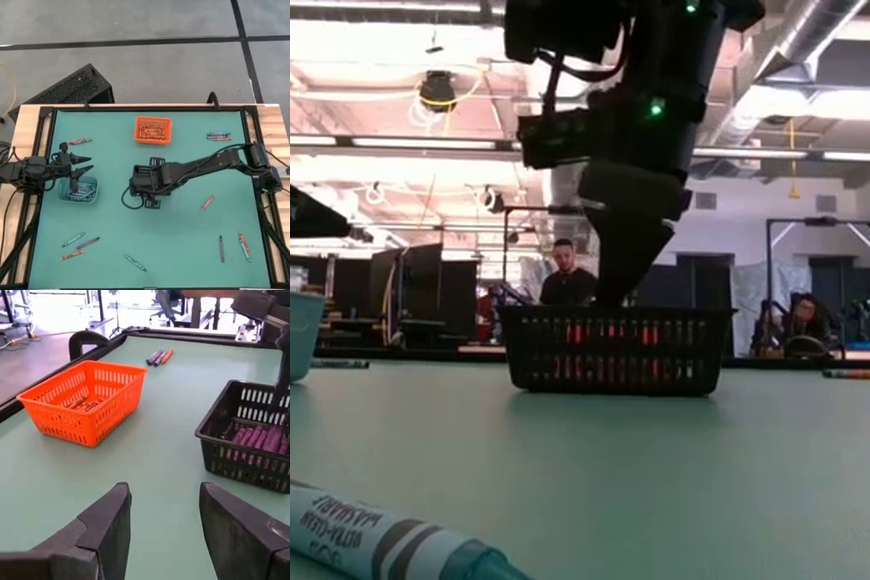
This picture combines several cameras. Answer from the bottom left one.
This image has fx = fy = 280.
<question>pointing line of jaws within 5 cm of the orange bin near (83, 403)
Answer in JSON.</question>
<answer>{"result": false}</answer>
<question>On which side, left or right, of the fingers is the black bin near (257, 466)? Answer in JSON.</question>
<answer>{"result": "right"}</answer>
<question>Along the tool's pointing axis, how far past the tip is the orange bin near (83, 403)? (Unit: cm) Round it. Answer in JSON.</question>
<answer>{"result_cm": 36}</answer>
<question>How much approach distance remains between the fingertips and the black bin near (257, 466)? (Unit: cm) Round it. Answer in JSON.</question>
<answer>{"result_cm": 16}</answer>
